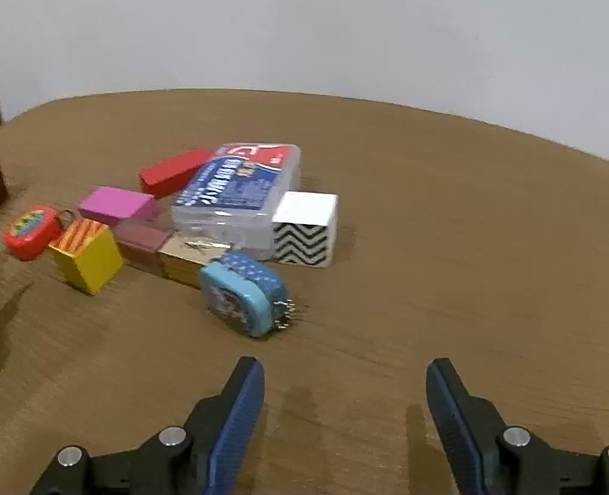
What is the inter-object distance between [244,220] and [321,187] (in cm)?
10.2

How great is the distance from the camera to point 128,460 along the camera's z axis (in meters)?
0.071

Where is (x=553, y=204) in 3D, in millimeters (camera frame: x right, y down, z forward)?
(232, -43, 289)

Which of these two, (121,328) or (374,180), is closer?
(121,328)

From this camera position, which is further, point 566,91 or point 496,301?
point 566,91

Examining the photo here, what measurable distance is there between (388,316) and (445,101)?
0.368 metres

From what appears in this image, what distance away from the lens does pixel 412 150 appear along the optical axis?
1.175 ft

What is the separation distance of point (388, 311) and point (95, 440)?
17.0 centimetres

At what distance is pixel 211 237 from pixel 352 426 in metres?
0.139

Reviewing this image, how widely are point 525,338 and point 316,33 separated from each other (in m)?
0.451

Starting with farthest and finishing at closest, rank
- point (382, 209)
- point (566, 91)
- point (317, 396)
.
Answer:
point (566, 91), point (382, 209), point (317, 396)

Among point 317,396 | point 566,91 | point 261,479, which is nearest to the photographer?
point 261,479

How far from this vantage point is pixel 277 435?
0.474 feet

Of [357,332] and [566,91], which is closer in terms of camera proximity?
[357,332]

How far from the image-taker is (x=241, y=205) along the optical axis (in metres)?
0.217

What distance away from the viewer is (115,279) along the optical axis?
217mm

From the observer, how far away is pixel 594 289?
0.679 feet

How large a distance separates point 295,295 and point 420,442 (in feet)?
0.347

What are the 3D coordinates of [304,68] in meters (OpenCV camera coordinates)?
(-0.006, -0.254, 0.484)

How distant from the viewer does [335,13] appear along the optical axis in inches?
16.53

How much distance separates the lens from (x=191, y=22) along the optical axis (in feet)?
1.574

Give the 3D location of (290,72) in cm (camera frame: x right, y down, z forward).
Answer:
(-2.6, -25.2, 49.3)

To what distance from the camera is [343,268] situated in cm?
22.8
